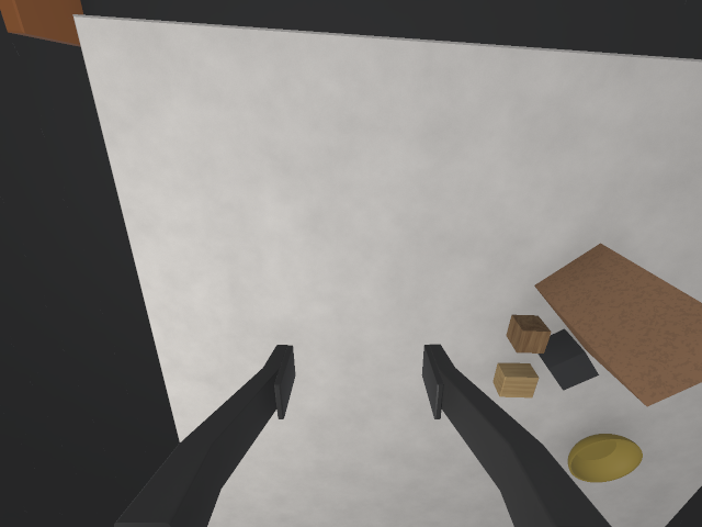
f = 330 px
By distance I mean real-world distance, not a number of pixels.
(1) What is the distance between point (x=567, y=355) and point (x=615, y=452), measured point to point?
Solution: about 253 millimeters
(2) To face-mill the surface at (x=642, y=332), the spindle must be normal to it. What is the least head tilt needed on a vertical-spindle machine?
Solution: about 90 deg
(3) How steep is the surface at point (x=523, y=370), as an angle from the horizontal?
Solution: about 90 deg
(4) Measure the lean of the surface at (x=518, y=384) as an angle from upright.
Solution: about 90 deg
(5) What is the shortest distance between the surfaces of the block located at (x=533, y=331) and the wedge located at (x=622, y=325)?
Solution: about 17 millimeters
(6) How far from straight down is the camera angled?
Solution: about 26 deg
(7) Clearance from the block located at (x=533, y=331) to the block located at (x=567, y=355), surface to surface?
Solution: about 12 millimeters
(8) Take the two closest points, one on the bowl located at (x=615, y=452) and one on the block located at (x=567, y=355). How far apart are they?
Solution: about 138 millimeters
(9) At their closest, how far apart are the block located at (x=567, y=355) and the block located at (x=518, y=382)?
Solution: about 14 millimeters
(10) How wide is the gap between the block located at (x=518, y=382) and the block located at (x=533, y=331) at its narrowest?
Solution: about 42 millimeters
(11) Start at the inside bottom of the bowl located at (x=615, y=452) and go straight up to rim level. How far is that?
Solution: about 21 millimeters
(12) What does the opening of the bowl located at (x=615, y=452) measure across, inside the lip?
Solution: about 90 millimeters
